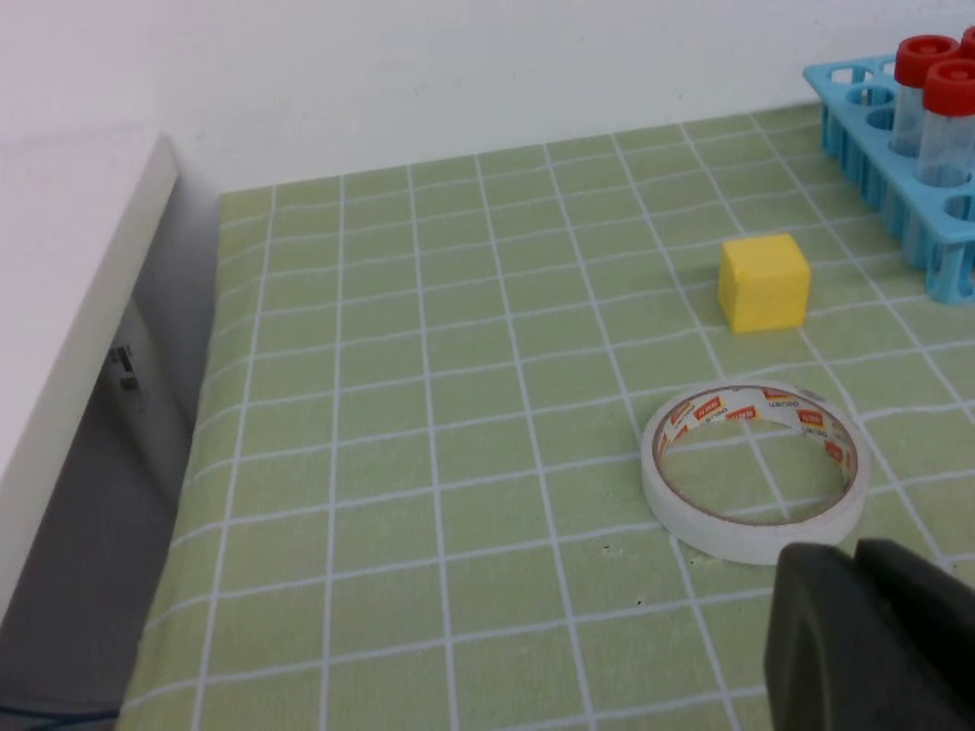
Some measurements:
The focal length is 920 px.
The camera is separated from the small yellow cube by 48.7 centimetres.
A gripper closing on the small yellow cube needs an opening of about 4.7 centimetres.
